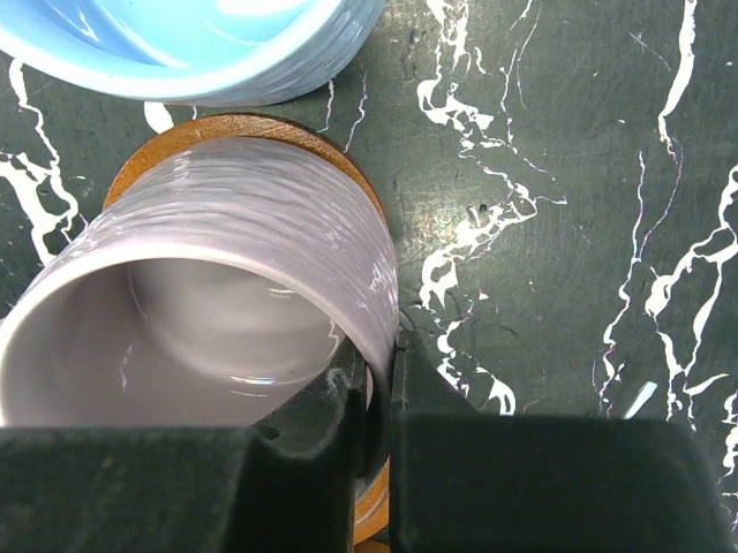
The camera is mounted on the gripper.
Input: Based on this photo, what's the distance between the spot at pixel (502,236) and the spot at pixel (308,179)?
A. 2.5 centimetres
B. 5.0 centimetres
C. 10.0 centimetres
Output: C. 10.0 centimetres
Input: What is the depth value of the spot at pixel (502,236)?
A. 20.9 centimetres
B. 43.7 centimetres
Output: A. 20.9 centimetres
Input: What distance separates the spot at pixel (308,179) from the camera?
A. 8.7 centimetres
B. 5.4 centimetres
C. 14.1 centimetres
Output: C. 14.1 centimetres
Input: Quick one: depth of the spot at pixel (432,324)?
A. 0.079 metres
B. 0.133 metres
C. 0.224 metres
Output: C. 0.224 metres
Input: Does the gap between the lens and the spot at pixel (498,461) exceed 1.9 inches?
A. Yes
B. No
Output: B. No
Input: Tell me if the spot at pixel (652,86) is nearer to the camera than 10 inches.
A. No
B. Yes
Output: B. Yes
